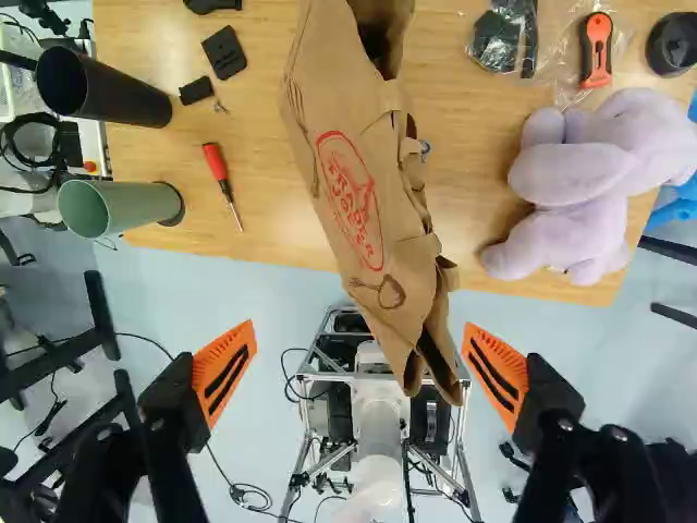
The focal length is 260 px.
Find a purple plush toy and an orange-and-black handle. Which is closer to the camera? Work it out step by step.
Purple plush toy: at (582, 160), depth: about 31.2 cm
Orange-and-black handle: at (596, 26), depth: about 37.2 cm
Comparison: 31.2 < 37.2
Closer to the camera: purple plush toy
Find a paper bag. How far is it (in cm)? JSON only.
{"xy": [350, 122], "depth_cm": 24.4}
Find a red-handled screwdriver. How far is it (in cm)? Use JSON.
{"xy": [211, 149], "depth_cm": 48.0}
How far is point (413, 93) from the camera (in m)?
0.443
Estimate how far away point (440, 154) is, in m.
0.470
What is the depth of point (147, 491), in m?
2.072
